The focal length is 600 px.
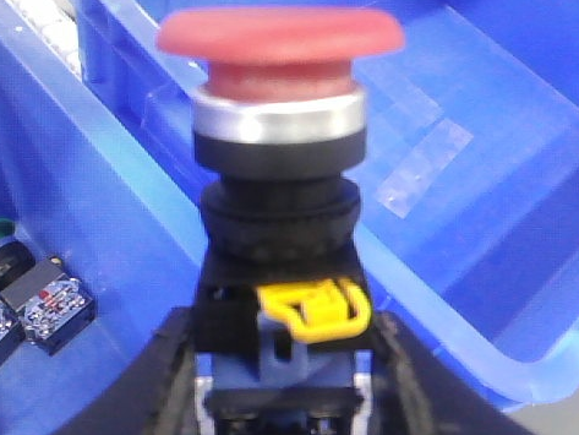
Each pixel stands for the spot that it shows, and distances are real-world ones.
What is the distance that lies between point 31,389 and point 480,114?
0.424m

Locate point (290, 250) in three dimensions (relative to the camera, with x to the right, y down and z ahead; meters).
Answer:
(0.000, 0.006, 0.106)

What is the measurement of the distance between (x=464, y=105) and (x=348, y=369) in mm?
477

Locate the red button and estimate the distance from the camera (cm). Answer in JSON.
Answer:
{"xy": [278, 132], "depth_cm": 9.7}

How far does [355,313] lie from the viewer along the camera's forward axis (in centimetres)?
10.8

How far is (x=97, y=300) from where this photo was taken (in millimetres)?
341

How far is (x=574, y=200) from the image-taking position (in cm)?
52.0

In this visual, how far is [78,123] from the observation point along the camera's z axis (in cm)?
24.2

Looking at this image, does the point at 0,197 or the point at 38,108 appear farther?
the point at 0,197

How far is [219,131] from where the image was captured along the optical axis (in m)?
0.100

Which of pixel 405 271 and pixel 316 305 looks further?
pixel 405 271

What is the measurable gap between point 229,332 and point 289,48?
51mm

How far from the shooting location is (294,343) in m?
0.108

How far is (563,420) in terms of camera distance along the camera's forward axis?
40.2 cm

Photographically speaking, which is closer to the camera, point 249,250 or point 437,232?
point 249,250

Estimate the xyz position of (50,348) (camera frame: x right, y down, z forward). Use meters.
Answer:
(-0.132, 0.072, 0.333)

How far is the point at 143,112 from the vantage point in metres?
0.297

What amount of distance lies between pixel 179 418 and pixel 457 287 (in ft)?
1.233
